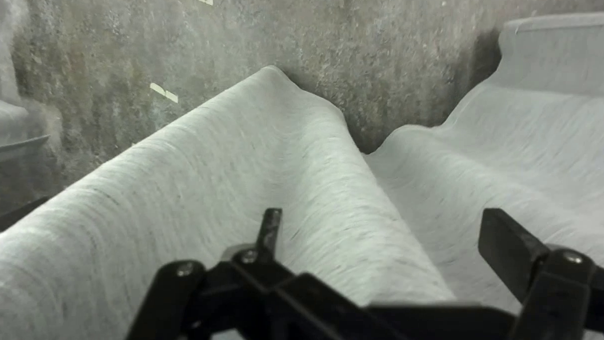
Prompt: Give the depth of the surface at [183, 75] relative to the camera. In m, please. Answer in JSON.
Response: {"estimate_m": 1.46}

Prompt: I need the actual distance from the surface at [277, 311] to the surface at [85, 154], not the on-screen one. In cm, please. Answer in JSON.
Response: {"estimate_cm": 176}

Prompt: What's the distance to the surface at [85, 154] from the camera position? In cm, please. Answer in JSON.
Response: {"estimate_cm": 159}

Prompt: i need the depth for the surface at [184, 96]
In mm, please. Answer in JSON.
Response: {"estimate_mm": 1484}

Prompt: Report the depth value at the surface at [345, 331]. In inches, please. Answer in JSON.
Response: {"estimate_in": 3}

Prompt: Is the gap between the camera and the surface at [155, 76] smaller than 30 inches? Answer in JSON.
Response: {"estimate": false}

